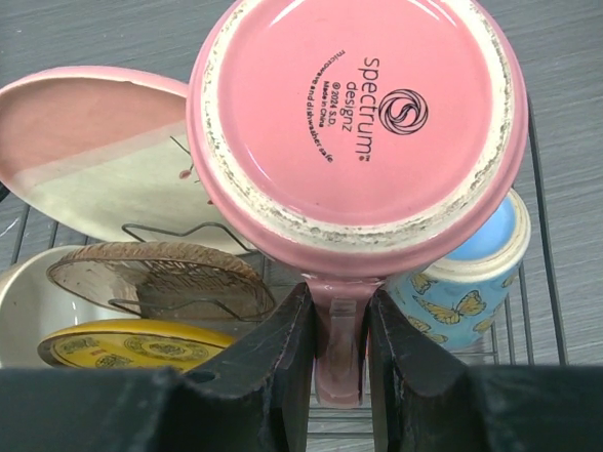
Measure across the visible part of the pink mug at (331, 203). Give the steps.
Real span: about 6.6 cm
Opposite edges: (214, 203), (499, 203)
Span in the image = 499 - 214 = 285 px
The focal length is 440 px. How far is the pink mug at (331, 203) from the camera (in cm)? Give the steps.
Distance = focal length * real span / span in the image = 440 * 6.6 / 285 = 10.2 cm
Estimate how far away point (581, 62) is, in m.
0.450
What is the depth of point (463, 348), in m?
0.370
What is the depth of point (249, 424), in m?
0.057
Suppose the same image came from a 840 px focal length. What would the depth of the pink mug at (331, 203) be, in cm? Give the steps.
Distance = focal length * real span / span in the image = 840 * 6.6 / 285 = 19.5 cm
